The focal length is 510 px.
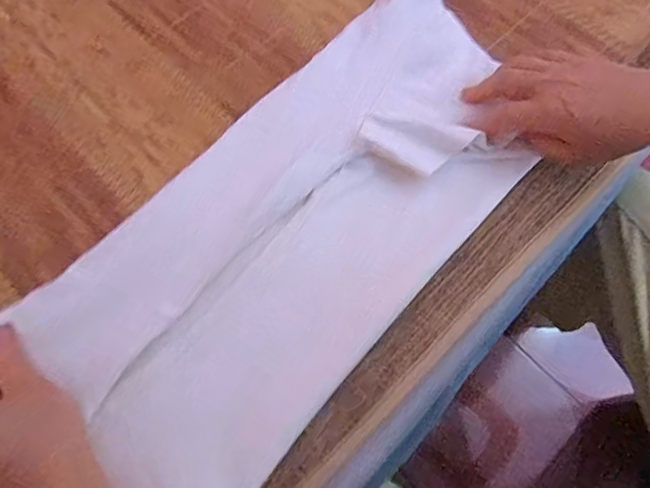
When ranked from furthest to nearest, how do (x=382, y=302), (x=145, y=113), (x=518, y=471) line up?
(x=518, y=471) → (x=145, y=113) → (x=382, y=302)

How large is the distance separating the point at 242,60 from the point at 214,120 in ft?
0.23

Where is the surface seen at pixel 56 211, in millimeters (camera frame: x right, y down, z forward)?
(-206, -26, 399)

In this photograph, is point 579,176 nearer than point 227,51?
Yes

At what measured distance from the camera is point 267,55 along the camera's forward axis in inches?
17.89

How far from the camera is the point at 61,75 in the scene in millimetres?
451

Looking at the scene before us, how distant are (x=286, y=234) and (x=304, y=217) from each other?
0.060ft

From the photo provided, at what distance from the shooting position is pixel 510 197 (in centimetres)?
38.7

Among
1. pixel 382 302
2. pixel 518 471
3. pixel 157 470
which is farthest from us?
pixel 518 471

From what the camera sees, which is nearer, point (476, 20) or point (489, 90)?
point (489, 90)

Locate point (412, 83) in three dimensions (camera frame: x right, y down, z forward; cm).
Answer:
(7.4, -13.5, 41.9)

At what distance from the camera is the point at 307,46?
1.503ft

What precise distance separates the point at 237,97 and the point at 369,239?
174 mm

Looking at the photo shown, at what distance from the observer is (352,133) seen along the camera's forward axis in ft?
1.30

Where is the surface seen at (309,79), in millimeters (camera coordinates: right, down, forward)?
(-13, -140, 426)

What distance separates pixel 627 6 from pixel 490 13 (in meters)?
0.14

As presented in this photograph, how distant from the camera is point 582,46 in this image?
452mm

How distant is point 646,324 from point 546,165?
20.9 centimetres

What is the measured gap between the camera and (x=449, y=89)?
1.379 feet

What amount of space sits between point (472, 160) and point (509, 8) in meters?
0.19

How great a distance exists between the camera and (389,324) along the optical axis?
0.36 m

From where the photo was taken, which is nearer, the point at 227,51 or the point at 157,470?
the point at 157,470

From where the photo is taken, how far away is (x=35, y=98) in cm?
44.1
